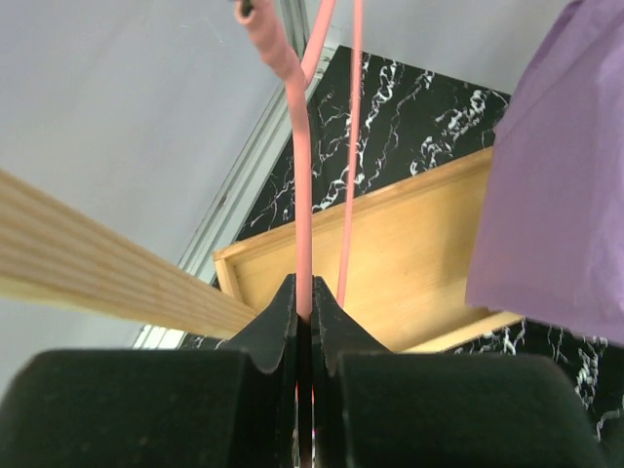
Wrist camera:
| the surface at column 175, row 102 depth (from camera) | 19.1 in |
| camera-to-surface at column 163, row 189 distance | 21.0 in |
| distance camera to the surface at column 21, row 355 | 16.3 in |
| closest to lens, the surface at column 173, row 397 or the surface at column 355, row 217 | the surface at column 173, row 397 |
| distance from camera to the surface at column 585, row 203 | 10.2 in |
